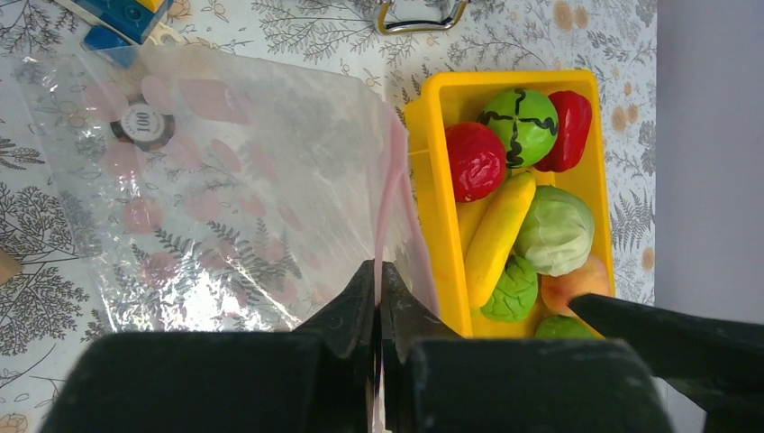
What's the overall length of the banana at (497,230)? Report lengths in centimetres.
roughly 13.9 centimetres
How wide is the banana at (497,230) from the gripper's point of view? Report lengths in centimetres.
roughly 3.6 centimetres
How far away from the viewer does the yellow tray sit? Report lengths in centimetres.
roughly 37.0 centimetres
